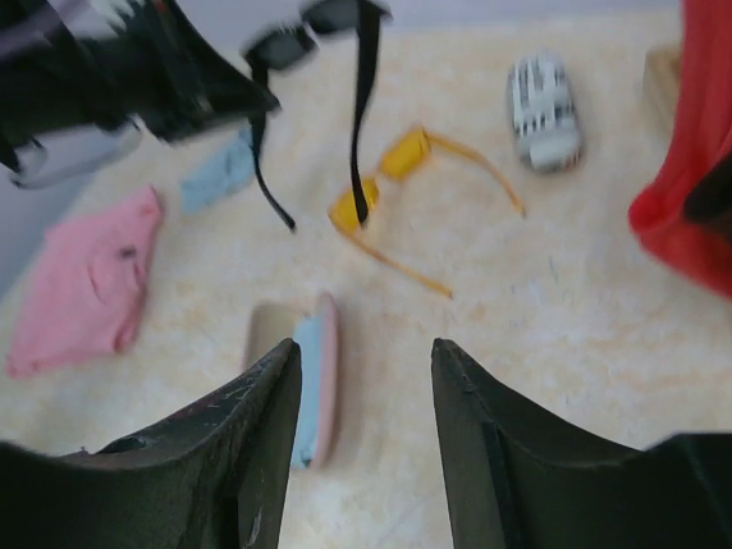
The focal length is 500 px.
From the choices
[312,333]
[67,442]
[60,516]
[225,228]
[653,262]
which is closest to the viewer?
[60,516]

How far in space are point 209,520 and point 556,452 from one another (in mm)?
47

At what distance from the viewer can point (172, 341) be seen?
564 millimetres

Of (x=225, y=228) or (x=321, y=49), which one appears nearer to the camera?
(x=225, y=228)

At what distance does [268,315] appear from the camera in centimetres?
52.4

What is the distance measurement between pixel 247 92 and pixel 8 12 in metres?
0.161

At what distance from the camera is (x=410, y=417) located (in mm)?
417

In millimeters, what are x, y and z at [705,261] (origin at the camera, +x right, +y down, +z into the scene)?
(195, -7, 279)

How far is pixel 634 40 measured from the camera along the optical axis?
0.555m

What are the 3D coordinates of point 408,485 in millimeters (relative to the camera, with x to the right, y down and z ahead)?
(34, 165, 389)

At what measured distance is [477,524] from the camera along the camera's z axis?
0.276 feet

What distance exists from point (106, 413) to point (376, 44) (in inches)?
18.31

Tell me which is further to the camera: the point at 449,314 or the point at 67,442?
the point at 67,442

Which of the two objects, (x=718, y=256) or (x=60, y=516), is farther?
(x=718, y=256)

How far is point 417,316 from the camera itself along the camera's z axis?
466 mm

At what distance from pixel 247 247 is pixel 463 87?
328mm

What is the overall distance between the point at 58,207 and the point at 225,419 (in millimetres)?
899

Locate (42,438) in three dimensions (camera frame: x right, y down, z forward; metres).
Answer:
(-0.356, 0.181, 0.556)

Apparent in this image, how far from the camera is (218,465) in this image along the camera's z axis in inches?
2.74

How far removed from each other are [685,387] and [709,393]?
0.015m

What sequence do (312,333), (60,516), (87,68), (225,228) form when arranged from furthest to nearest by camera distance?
(225,228)
(312,333)
(87,68)
(60,516)

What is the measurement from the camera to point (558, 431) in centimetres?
7.8

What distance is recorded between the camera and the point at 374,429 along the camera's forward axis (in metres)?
0.423
